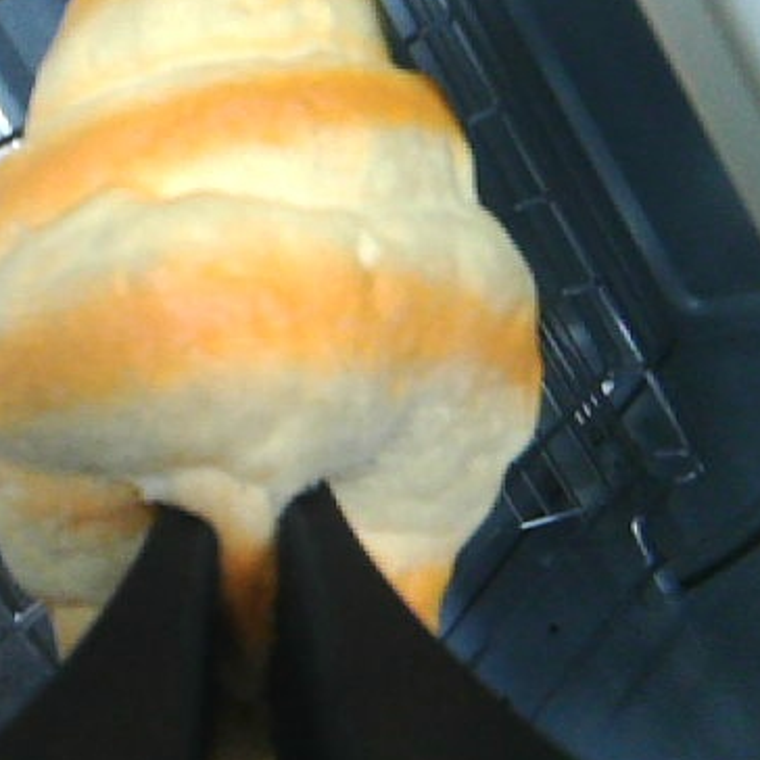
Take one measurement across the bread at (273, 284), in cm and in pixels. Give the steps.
True span ≈ 7.2 cm
Endpoints: (9, 156), (535, 411)
Span in pixels = √((535 - 9)² + (411 - 156)²) = 585 px
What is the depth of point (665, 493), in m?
0.272
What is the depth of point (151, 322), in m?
0.101
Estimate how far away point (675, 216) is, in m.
0.319
